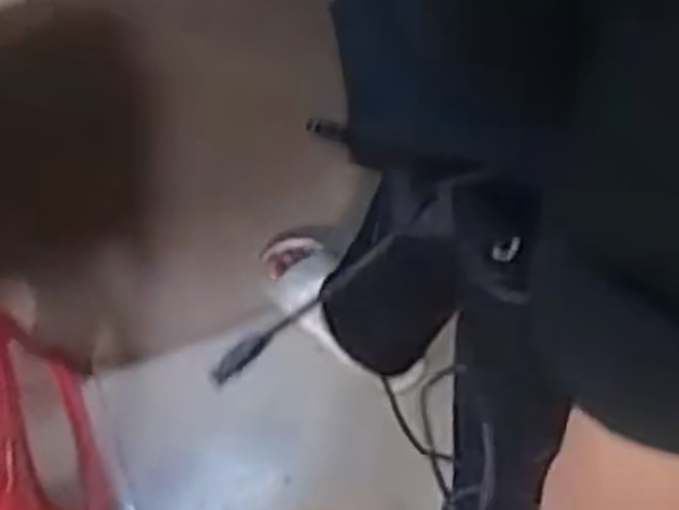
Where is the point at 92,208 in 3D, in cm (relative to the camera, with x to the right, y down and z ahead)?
(-37.0, -7.0, 147.8)

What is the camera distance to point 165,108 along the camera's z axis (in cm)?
158.5

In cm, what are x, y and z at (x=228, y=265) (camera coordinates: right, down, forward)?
(-16.6, 1.5, 149.0)

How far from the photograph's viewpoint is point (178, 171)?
5.100 feet

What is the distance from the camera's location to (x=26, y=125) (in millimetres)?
1505

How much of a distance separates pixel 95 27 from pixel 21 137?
0.769 ft

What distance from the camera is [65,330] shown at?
135.7cm

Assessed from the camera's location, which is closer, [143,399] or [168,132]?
[143,399]

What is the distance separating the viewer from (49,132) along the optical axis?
59.59 inches

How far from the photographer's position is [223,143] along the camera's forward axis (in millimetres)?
1582

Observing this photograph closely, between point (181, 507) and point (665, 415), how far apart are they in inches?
44.21

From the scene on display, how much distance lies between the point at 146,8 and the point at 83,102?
201mm

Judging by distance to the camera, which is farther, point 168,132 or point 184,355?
point 168,132

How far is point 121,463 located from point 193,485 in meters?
0.099

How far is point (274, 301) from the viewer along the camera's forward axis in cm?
143.5

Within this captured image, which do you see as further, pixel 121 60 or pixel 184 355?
pixel 121 60

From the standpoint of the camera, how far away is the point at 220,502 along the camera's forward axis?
128.9 cm

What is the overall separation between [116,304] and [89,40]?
0.461 m

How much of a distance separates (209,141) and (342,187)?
0.746 feet

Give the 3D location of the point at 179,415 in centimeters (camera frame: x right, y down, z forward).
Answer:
(-21.6, 21.6, 134.9)

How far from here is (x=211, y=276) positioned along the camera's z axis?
58.33 inches
